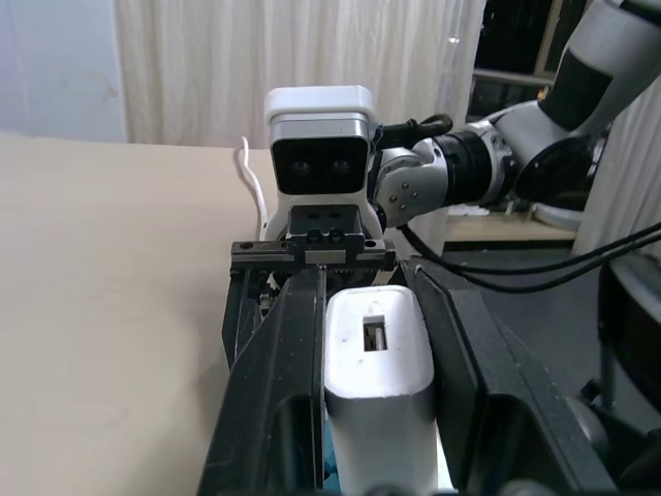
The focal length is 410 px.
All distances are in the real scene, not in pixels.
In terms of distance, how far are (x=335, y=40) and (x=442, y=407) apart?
1408 mm

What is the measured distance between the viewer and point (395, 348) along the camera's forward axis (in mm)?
78

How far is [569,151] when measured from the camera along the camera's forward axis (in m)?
0.29

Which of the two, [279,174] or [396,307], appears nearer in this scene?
[396,307]

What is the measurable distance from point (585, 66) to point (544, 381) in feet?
0.91

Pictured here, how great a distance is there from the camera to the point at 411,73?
1.43m

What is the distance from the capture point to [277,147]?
0.17m

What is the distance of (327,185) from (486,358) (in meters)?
0.13

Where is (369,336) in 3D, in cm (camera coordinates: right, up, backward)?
(0.8, -1.8, -8.3)

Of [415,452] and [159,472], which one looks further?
[159,472]

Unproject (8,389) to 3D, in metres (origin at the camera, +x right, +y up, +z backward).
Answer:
(-0.144, -0.063, -0.180)

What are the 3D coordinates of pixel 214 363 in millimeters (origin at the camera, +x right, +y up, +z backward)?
(-59, -57, -205)

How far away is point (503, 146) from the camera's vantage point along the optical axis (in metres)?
0.31

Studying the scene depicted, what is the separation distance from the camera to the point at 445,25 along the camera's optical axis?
138.5 cm

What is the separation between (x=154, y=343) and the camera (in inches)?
8.49

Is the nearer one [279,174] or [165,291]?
[279,174]

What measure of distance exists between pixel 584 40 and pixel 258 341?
30.0cm

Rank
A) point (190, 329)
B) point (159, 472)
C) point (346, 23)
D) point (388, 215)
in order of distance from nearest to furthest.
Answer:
1. point (159, 472)
2. point (190, 329)
3. point (388, 215)
4. point (346, 23)

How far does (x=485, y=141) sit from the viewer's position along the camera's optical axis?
0.31 meters

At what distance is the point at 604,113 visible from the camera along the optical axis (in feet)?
0.90

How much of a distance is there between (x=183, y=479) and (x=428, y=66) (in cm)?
151.0

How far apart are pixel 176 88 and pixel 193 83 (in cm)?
6.0

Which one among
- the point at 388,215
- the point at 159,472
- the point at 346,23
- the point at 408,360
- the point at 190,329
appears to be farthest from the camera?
the point at 346,23
